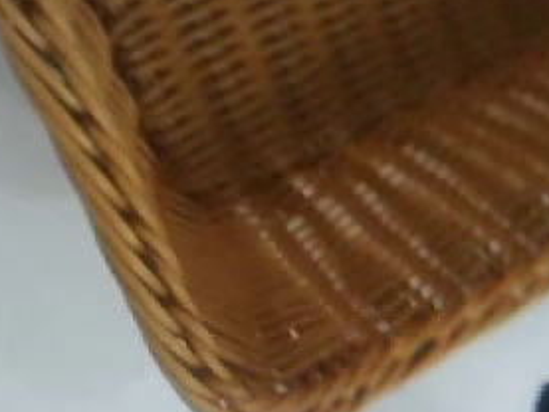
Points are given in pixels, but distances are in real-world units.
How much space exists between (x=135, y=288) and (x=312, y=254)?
0.087m

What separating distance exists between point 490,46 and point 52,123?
0.606ft

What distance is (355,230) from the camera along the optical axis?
12.35 inches

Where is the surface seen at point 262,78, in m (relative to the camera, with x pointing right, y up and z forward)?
(-0.004, 0.040, 0.320)

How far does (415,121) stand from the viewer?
34.4cm

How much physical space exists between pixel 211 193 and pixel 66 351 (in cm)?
7.0

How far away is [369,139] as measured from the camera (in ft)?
1.117

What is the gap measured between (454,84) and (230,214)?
8.9 cm

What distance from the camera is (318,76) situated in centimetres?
32.8

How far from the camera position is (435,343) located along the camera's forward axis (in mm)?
273

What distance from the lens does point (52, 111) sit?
21.5cm

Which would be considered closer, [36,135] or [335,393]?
[335,393]

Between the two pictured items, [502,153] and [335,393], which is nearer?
[335,393]

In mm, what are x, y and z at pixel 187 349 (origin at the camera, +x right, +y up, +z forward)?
(-20, -34, 239)

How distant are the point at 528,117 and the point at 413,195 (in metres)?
0.050

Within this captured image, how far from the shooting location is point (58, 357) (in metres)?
0.327

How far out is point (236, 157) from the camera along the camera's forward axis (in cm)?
32.3

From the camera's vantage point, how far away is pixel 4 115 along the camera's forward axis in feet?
0.986

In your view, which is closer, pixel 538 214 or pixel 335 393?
pixel 335 393

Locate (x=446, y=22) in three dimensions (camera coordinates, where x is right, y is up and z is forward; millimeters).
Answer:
(56, 60, 343)

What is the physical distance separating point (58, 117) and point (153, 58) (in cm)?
9.3
